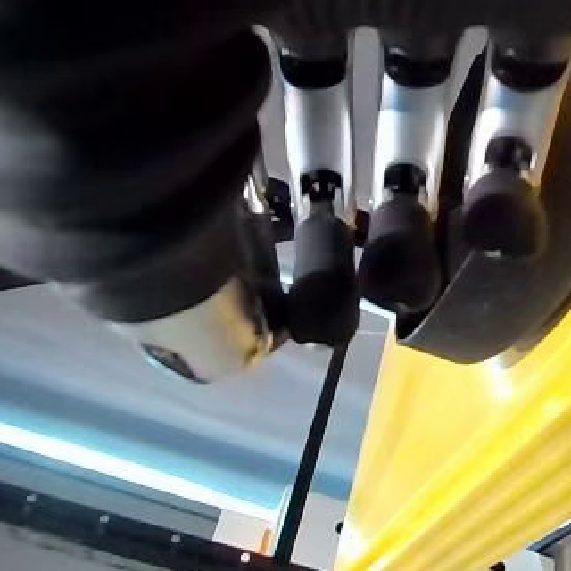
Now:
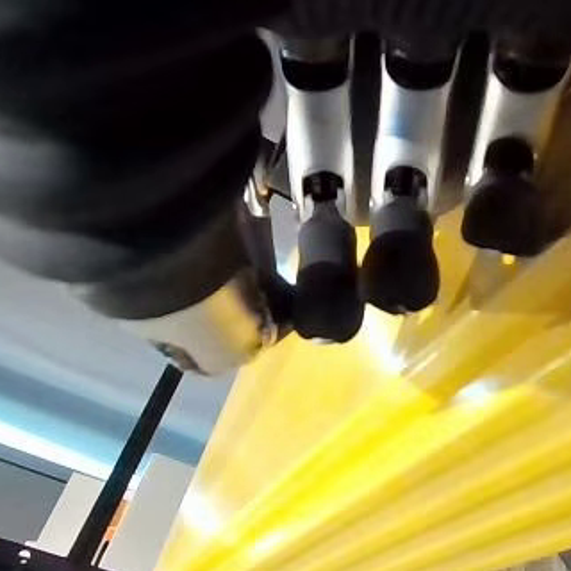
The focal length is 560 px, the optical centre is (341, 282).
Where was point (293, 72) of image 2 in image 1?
on the gripper
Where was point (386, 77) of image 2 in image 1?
on the gripper
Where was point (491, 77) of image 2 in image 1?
on the gripper
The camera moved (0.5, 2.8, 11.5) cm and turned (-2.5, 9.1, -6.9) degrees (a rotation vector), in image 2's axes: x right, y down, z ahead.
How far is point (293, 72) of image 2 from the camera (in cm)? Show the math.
Same point in image 1: it moves with the camera, so can't triangulate
Depth by eye: about 9.1 cm
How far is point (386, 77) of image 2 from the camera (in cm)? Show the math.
Same point in image 1: it moves with the camera, so can't triangulate
Depth by eye: about 9.2 cm
